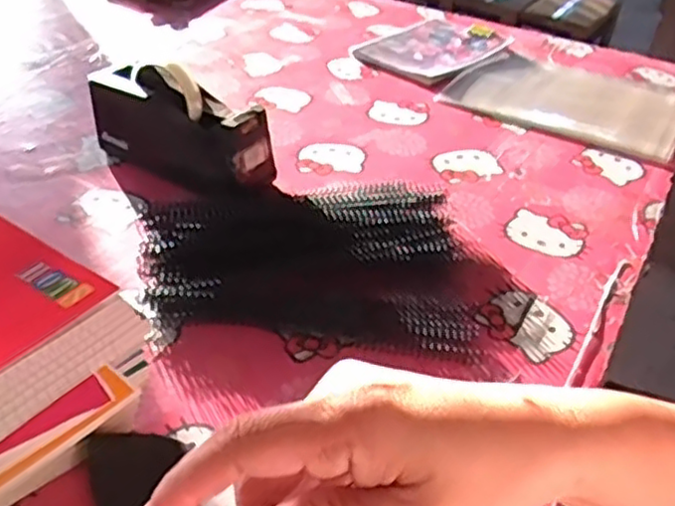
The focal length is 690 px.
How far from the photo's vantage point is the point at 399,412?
210 mm

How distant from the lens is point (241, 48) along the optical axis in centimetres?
104.6

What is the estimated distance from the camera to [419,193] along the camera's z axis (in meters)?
0.690

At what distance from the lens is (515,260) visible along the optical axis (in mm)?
670

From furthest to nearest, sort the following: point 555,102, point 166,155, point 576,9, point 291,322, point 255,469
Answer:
point 576,9 > point 555,102 > point 166,155 > point 291,322 > point 255,469

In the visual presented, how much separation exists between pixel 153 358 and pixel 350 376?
0.349 metres

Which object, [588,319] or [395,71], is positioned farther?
[395,71]

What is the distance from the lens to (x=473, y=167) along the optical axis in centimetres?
80.0

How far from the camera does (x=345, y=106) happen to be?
90.7 centimetres

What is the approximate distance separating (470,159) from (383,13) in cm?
51.3

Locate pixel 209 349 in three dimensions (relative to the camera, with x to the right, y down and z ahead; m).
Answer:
(-0.103, 0.077, 0.555)

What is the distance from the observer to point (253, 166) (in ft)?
2.288

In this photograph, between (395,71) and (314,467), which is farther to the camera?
(395,71)

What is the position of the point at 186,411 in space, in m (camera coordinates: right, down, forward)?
(-0.111, 0.116, 0.508)

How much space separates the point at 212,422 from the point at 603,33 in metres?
2.484

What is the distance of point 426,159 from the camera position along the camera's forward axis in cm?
80.5

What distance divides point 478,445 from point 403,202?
18.63 inches

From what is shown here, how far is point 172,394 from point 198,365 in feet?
0.107

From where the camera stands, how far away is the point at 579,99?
94.6 cm

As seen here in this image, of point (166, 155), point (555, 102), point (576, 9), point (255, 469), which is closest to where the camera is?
point (255, 469)

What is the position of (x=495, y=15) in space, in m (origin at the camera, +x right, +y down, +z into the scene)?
(0.574, -0.863, 2.490)

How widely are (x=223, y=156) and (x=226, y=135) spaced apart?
2.2 centimetres

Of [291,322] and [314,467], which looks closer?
[314,467]
